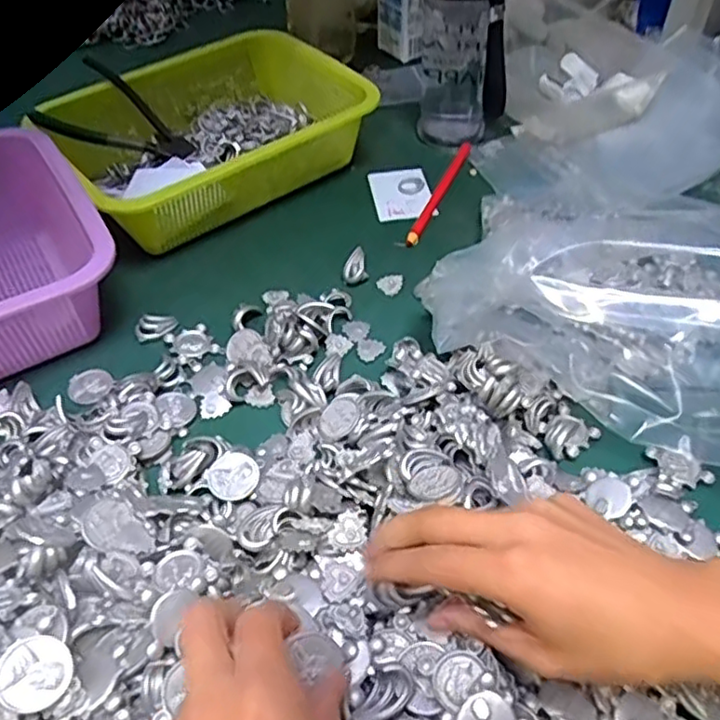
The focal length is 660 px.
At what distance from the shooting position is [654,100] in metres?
0.632

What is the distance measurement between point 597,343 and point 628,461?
0.282ft

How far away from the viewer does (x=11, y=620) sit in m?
0.304

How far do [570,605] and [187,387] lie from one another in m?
0.294

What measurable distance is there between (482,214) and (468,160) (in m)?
0.097

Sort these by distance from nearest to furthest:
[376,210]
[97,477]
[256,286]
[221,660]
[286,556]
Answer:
1. [221,660]
2. [286,556]
3. [97,477]
4. [256,286]
5. [376,210]

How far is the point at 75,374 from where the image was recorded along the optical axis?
0.473 m

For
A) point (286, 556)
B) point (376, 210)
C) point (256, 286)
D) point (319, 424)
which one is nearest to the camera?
point (286, 556)

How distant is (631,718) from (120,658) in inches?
9.19

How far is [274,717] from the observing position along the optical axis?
209 mm

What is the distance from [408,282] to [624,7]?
2056 mm

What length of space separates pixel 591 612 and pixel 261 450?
0.750 ft

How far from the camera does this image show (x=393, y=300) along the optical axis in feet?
1.678

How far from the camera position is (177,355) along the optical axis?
474 millimetres

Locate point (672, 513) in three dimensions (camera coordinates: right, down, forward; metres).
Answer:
(0.176, 0.086, 0.368)

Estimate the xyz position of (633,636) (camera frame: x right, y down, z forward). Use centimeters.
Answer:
(10.3, 10.4, 24.7)

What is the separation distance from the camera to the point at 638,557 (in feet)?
0.878

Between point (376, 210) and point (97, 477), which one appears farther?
point (376, 210)

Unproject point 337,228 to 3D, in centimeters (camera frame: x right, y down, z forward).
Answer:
(-2.0, -11.5, 57.4)

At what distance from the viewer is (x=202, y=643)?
9.47 inches

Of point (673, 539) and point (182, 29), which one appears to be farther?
point (182, 29)

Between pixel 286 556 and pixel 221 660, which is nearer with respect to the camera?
pixel 221 660

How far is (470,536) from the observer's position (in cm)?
27.9
